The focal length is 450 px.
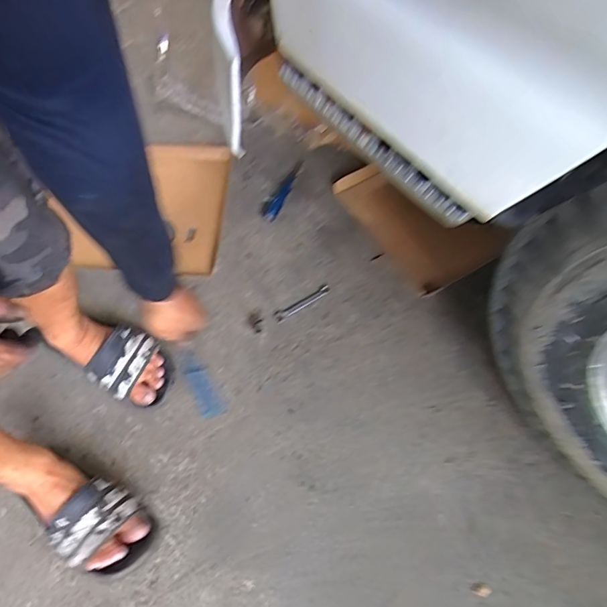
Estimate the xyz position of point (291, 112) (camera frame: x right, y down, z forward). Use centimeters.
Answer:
(-2.8, -45.4, 106.1)

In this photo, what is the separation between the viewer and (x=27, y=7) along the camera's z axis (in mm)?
262

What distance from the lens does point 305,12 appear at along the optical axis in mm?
515

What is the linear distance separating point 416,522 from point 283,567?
0.736 ft

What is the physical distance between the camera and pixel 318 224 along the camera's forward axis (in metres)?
0.99

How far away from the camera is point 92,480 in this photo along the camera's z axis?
683mm

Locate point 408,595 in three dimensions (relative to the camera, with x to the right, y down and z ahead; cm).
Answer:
(15.9, 44.3, 67.5)

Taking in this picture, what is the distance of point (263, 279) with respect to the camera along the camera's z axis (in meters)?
0.94

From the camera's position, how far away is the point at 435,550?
709 mm

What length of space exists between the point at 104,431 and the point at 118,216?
51.1cm

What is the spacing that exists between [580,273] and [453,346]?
367 mm

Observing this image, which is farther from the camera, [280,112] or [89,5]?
[280,112]

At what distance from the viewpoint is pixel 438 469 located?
0.75m

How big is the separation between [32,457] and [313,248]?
635 millimetres

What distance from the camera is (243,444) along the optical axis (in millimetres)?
783

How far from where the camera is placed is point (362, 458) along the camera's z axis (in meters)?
0.77

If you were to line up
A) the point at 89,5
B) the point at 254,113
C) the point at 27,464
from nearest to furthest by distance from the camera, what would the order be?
the point at 89,5 < the point at 27,464 < the point at 254,113

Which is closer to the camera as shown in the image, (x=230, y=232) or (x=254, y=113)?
(x=230, y=232)

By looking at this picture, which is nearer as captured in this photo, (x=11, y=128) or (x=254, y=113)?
(x=11, y=128)

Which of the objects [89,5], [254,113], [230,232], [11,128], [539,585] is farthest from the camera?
[254,113]

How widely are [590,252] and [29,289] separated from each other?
2.036 ft

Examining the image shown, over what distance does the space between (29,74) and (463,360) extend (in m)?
0.77

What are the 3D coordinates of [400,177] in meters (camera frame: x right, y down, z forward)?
(0.124, -0.161, 0.572)
